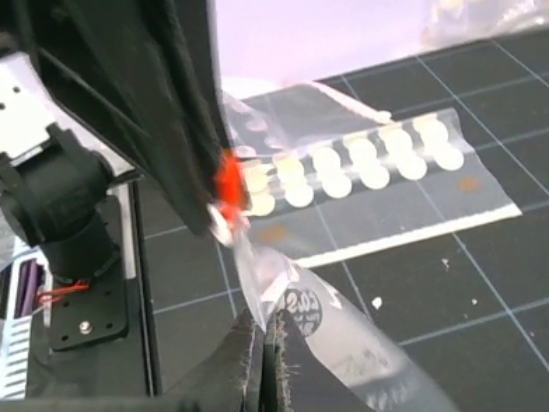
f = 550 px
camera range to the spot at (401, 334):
437 millimeters
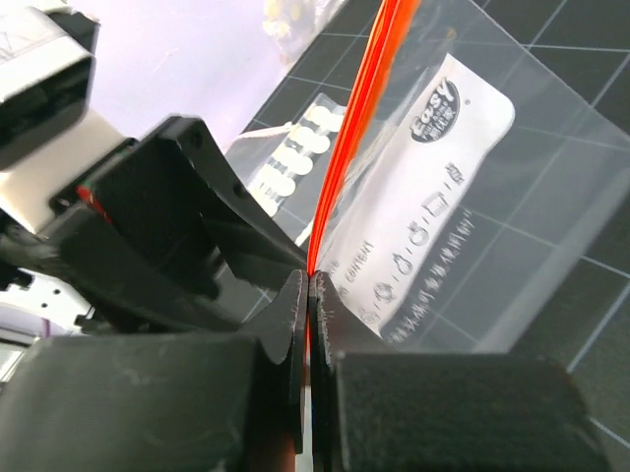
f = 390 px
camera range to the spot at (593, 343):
287 millimeters
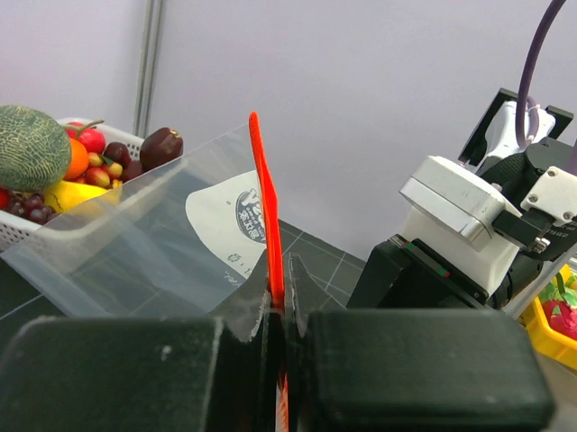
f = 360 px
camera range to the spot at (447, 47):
646 millimeters
